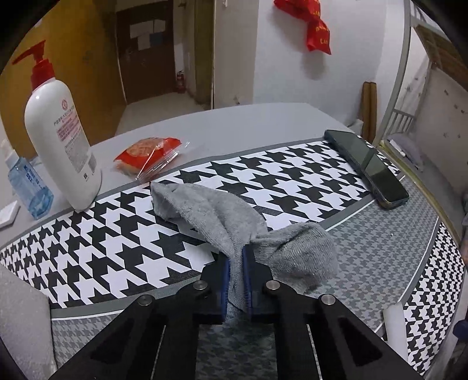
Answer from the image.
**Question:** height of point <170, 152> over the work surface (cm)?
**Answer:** 1.7

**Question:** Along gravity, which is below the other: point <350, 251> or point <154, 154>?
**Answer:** point <350, 251>

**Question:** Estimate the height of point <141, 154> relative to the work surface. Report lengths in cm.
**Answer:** 2.3

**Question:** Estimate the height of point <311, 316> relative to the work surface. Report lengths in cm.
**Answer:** 4.8

